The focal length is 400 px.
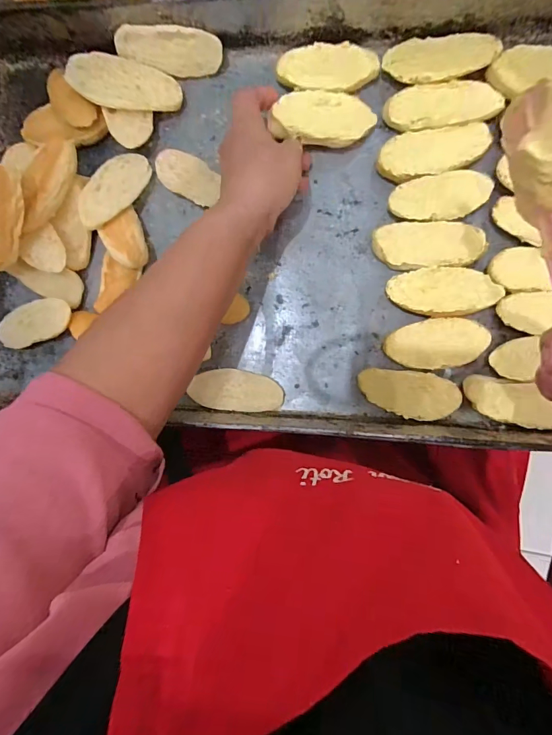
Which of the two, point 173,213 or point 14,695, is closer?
point 14,695

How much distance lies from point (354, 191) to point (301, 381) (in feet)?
0.626

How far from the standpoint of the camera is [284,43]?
0.373 metres

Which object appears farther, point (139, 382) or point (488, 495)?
point (488, 495)

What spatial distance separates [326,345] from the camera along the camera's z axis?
1.293 ft

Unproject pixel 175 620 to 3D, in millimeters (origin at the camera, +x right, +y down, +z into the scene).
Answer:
(-39, 98, 155)

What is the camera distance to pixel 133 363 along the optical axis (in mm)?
251

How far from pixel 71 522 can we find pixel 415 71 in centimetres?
43.5

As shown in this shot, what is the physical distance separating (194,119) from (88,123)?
4.02 inches

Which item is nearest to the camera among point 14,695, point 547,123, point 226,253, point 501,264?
point 14,695

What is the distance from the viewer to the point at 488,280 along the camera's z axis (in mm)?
360

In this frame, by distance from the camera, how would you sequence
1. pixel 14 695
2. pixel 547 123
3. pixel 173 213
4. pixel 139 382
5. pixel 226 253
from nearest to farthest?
1. pixel 14 695
2. pixel 547 123
3. pixel 139 382
4. pixel 226 253
5. pixel 173 213

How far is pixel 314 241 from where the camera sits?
0.392m

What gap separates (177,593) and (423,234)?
34.1 cm

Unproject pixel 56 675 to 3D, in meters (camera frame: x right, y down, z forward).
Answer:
(-0.070, 0.099, 0.128)

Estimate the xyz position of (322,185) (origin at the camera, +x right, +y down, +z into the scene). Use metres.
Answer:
(0.045, -0.176, 0.390)

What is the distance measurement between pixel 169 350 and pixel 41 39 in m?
0.372

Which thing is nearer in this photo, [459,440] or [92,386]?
[92,386]

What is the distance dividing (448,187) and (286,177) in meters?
0.155

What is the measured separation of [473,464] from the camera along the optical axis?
40.2 cm

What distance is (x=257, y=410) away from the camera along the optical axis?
1.299 ft

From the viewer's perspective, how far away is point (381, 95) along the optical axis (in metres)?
0.381

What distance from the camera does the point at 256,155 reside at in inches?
11.76
